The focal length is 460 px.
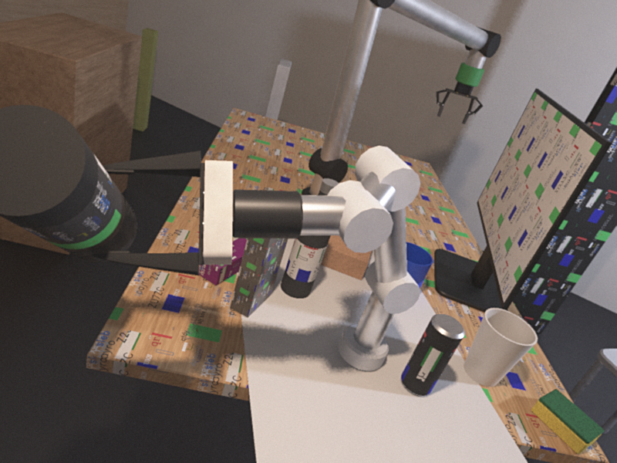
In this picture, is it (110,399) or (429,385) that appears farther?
(110,399)

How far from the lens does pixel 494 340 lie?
761mm

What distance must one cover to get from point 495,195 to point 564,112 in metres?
0.288

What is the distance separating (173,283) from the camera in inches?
31.88

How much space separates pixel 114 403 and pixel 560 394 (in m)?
1.220

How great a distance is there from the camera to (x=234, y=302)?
0.786 m

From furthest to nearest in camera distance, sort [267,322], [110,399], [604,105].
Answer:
[604,105] > [110,399] > [267,322]

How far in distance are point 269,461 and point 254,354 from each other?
0.581 feet

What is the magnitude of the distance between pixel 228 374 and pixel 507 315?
19.51 inches

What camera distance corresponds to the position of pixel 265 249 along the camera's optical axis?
2.362 feet

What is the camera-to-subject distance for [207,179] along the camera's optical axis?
50.2cm

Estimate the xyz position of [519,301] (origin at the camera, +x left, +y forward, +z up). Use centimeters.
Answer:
(-106.0, 232.9, -35.1)

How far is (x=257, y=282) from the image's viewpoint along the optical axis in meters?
0.750

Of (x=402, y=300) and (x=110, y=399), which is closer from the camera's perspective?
(x=402, y=300)

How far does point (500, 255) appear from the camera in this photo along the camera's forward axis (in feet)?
3.107

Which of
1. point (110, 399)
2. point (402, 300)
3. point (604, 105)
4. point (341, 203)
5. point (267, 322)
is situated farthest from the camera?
point (604, 105)

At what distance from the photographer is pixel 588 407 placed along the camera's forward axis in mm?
2032

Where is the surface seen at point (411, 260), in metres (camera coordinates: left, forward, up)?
(-0.226, 1.015, -0.063)

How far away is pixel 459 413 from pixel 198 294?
0.471 metres

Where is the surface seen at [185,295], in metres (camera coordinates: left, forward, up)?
(0.210, 0.791, -0.110)

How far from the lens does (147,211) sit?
2.390 m

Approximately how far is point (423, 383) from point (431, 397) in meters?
0.043
